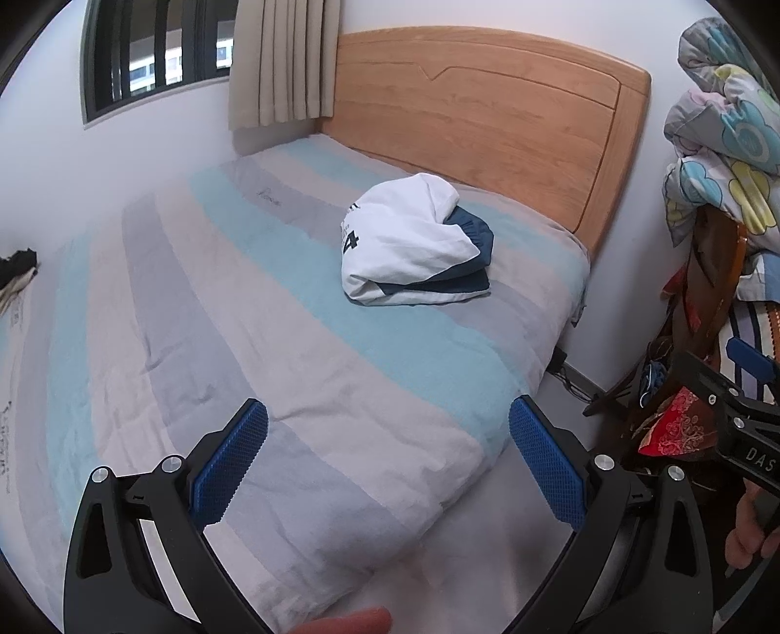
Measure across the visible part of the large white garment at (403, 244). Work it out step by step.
Actual size ≈ 20.2 cm
Edges: (342, 256), (465, 232)
Size in pixels = √((465 - 342)² + (256 - 232)²) = 125 px
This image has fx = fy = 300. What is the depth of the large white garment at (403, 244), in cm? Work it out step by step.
Depth = focal length · actual size / size in pixels = 300 · 20.2 / 125 = 48.5 cm
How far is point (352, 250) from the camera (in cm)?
48.1
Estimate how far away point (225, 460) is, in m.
0.074
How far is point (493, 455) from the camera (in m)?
0.383
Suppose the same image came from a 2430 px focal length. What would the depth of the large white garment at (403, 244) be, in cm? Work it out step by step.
Depth = focal length · actual size / size in pixels = 2430 · 20.2 / 125 = 392.7 cm
